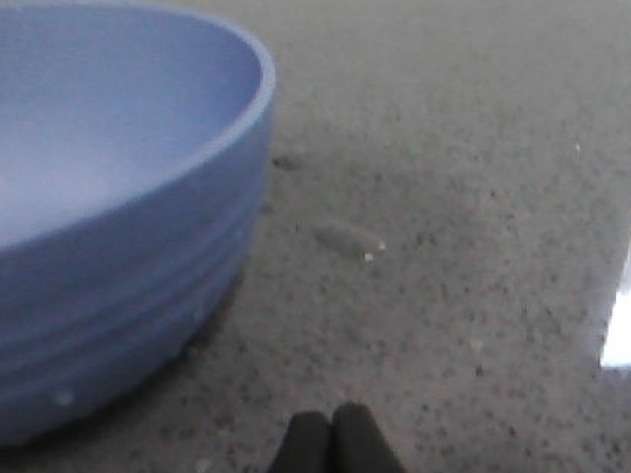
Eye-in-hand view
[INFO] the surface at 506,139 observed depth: 295mm
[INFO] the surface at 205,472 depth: 160mm
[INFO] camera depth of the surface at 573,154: 281mm
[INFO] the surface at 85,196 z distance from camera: 238mm
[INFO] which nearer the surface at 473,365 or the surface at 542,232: The surface at 473,365
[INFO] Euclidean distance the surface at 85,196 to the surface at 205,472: 112mm
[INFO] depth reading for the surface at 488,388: 177mm
